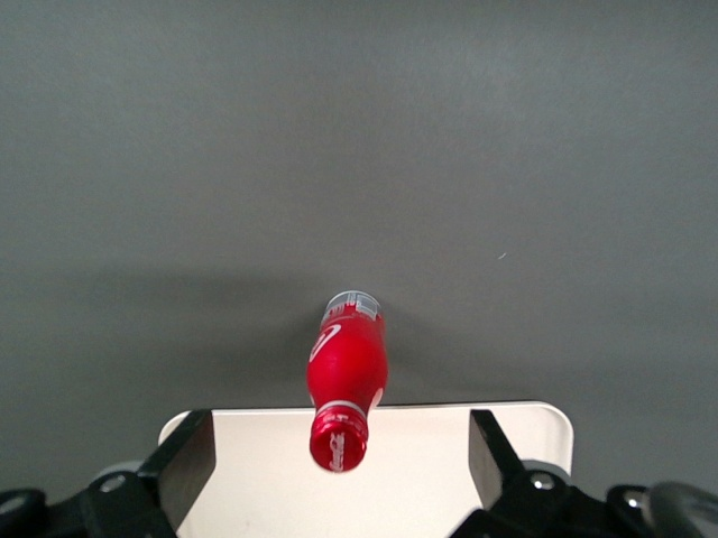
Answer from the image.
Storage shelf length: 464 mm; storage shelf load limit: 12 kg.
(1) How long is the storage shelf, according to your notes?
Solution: The storage shelf is 464 mm long.
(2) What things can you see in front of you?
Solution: I can see a bottle, a pale tray-like object, a grey surface and the two black fingers of my gripper.
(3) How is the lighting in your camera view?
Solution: The lighting is uneven, with a bright area near the bottom and soft shadows on the dim grey surface.
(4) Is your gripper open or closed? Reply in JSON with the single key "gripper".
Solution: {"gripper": "open"}
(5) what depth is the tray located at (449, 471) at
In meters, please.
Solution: 0.399 meters
